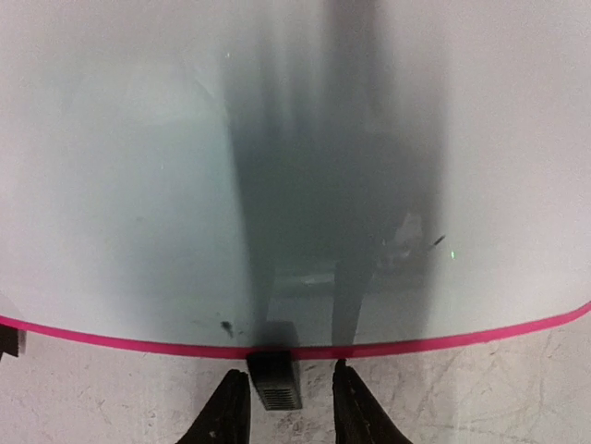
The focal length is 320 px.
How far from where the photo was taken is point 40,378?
12.4cm

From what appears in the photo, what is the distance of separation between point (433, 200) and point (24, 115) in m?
0.096

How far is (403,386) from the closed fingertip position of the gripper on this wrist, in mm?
48

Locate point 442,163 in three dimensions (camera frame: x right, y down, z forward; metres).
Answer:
(0.030, -0.012, 0.056)

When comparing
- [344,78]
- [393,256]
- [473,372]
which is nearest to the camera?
[344,78]

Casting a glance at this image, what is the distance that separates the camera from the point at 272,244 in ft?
0.231

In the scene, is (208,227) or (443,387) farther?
(443,387)

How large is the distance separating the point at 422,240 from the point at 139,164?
64 millimetres

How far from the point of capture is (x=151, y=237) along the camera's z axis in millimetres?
73

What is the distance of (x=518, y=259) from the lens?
69mm

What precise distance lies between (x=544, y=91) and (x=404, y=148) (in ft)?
0.111

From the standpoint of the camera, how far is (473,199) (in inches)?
2.39

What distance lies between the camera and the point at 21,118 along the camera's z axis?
0.180 ft

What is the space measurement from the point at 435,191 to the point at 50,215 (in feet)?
0.315

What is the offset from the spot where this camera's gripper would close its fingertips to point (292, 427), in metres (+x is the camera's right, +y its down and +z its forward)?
(-0.001, 0.030, 0.015)

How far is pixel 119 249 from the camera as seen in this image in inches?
2.99

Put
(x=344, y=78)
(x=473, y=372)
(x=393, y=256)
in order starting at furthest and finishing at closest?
(x=473, y=372), (x=393, y=256), (x=344, y=78)

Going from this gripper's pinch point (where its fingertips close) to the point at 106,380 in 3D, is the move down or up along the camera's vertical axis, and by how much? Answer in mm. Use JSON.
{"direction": "down", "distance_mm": 24}

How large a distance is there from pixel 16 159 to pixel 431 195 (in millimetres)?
101

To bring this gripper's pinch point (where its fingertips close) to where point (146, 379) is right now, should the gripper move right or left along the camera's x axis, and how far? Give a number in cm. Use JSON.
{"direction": "left", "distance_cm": 6.6}

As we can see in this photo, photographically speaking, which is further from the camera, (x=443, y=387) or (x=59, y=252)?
(x=443, y=387)

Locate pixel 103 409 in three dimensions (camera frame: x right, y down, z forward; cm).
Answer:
(-8.9, 8.9, 11.7)

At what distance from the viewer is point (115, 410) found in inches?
4.59

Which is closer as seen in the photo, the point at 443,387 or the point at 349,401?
the point at 349,401

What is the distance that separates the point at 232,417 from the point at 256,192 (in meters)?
0.058

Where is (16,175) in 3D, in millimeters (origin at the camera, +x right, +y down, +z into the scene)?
(-74, -13, 63)

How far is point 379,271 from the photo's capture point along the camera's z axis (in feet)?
0.240
